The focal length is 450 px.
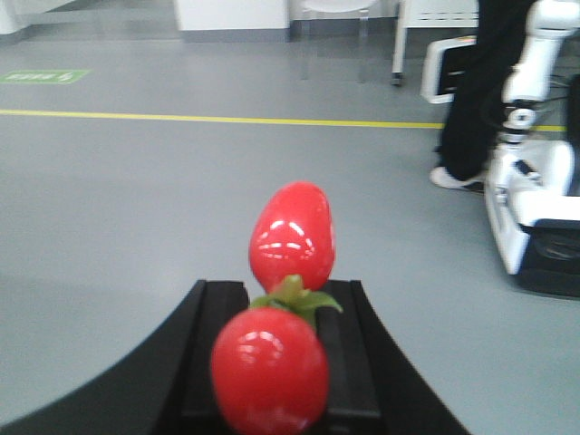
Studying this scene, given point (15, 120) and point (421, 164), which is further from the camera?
point (15, 120)

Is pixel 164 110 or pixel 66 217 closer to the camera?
pixel 66 217

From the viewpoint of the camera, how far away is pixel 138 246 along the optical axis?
173.8cm

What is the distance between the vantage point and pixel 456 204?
1753mm

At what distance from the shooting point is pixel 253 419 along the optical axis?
7.8 cm

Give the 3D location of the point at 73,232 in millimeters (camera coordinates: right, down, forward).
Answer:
(-845, 145, 1853)

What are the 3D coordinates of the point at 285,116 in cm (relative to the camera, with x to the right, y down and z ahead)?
(3.8, -47.0, 258.3)

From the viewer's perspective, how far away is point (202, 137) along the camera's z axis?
246.3cm

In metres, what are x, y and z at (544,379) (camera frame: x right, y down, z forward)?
(0.681, 0.467, 1.147)

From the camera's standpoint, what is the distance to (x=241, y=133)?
96.76 inches

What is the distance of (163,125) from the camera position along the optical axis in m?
2.64

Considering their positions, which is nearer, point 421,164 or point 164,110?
point 421,164

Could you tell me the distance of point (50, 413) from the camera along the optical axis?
0.234 feet

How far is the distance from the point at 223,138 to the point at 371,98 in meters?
0.92

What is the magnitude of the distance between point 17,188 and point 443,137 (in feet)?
6.48

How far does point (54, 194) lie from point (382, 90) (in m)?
1.92

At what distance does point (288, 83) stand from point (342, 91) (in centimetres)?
40.5

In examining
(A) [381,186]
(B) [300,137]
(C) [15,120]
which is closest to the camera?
(A) [381,186]

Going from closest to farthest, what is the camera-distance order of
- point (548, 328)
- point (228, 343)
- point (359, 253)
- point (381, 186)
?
point (228, 343)
point (548, 328)
point (359, 253)
point (381, 186)

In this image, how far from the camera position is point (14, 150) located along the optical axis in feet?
8.32

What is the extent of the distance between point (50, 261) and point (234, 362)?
1857 mm

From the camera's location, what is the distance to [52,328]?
1.44 meters

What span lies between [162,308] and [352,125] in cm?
142.4
